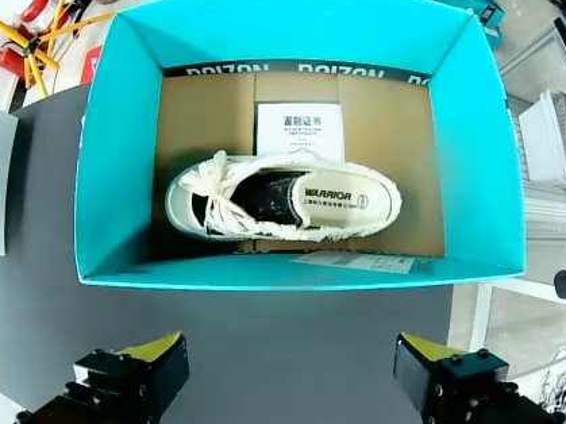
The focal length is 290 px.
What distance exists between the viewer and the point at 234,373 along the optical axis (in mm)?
334

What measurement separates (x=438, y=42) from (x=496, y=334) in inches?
51.88

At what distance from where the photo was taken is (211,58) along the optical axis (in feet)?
1.091

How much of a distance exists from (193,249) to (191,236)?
1.6 centimetres

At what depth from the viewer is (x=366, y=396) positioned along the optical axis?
0.325 m

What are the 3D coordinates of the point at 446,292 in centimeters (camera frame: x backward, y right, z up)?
(-33.3, 22.4, -10.6)

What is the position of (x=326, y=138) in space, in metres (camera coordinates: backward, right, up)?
(-0.356, 0.055, 0.095)

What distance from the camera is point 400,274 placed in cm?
21.2

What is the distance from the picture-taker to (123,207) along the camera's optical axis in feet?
0.906

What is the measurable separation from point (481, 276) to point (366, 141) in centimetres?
22.3

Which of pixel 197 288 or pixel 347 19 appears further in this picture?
pixel 347 19

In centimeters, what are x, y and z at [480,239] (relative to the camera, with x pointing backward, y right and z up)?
(-25.9, 21.7, -2.5)

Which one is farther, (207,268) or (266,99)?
(266,99)

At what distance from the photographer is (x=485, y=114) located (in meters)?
0.234

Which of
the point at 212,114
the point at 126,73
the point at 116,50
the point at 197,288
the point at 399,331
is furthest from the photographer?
the point at 212,114

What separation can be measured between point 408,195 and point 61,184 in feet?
1.738

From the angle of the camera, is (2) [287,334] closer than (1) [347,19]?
No

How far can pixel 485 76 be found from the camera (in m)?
0.221

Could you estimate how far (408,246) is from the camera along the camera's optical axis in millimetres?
336

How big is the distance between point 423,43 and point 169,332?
0.498 metres

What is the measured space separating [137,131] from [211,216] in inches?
5.94

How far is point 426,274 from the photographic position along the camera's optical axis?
0.209m

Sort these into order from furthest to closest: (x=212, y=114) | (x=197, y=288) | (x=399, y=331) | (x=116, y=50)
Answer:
(x=212, y=114) → (x=399, y=331) → (x=116, y=50) → (x=197, y=288)
